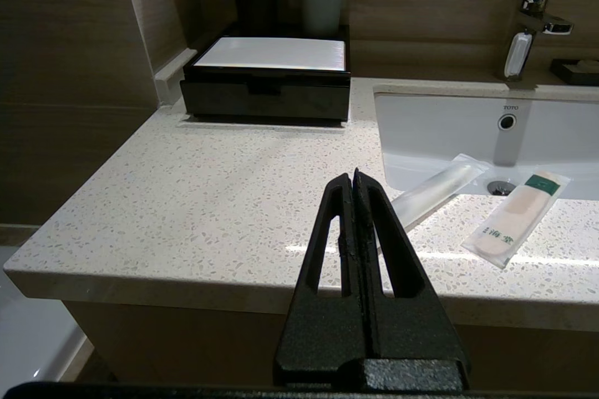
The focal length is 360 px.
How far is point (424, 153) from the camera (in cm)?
64.5
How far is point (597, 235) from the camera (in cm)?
32.6
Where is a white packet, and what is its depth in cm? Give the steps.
Pixel: (496, 240)
Edges: (502, 202), (535, 227)
Size in the image = sqrt((535 - 502)^2 + (227 - 202)^2) = 41 px
True size ≈ 3.8 cm
Depth = focal length * true size / size in the image = 360 * 3.8 / 41 = 33.4 cm
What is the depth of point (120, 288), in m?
0.290
